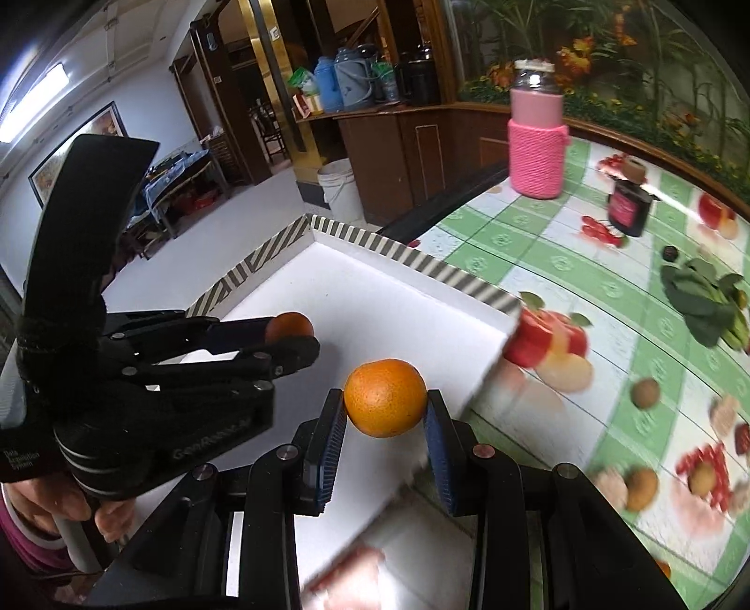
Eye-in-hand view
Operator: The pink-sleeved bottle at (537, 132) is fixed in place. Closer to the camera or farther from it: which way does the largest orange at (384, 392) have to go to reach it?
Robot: farther
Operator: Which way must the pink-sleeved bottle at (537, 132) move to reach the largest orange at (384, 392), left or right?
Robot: left
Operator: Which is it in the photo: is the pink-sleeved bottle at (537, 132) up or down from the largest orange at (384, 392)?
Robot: up
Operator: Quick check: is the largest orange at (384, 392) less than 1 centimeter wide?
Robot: No
